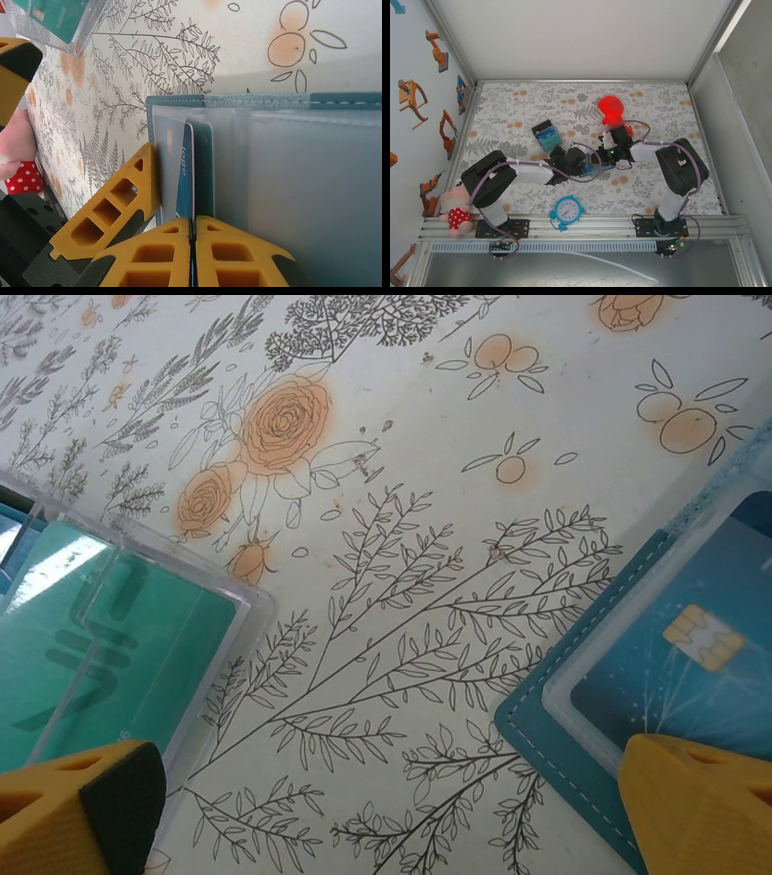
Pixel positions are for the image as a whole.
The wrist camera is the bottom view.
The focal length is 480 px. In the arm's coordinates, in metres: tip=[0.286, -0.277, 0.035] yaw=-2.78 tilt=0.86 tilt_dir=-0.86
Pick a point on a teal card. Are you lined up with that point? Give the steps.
Teal card: pixel (107, 647)
Where the gripper would land, going straight down: (435, 760)
Gap right in the picture ≈ -0.085 m
Gap up in the picture ≈ 0.031 m
Picture right, in the arm's axes = (cos(yaw), sin(yaw)) = (cos(-2.78), sin(-2.78)) = (-0.935, -0.354)
Picture up, in the arm's axes = (-sin(yaw), cos(yaw)) = (0.354, -0.935)
Move = gap right × picture right + gap up × picture up = -0.085 × (-0.935, -0.354) + 0.031 × (0.354, -0.935) = (0.090, 0.001) m
New position = tip + move = (0.286, -0.277) + (0.090, 0.001) = (0.376, -0.276) m
Distance to move = √(0.090² + 0.001²) = 0.090 m
Lined up (within 0.02 m)? 0.090 ≥ 0.02, so no
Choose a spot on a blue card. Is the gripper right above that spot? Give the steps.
Blue card: pixel (703, 640)
Where the gripper would land, going straight down: (435, 760)
Gap right in the picture ≈ 0.062 m
Gap up in the picture ≈ 0.023 m
Picture right, in the arm's axes = (cos(yaw), sin(yaw)) = (cos(-2.78), sin(-2.78)) = (-0.935, -0.354)
Picture up, in the arm's axes = (-sin(yaw), cos(yaw)) = (0.354, -0.935)
Move = gap right × picture right + gap up × picture up = 0.062 × (-0.935, -0.354) + 0.023 × (0.354, -0.935) = (-0.050, -0.043) m
New position = tip + move = (0.286, -0.277) + (-0.050, -0.043) = (0.236, -0.320) m
Distance to move = √((-0.050)² + (-0.043)²) = 0.066 m
Lined up (within 0.02 m)? 0.066 ≥ 0.02, so no
